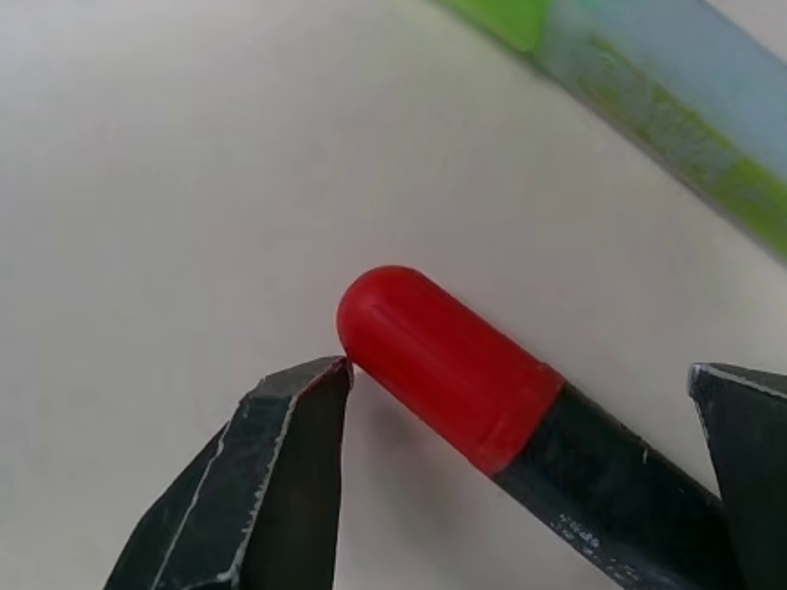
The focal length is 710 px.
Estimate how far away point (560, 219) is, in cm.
12.5
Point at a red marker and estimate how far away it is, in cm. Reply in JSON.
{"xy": [520, 424], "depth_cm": 10.1}
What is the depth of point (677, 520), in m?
0.098
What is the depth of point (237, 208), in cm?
12.0
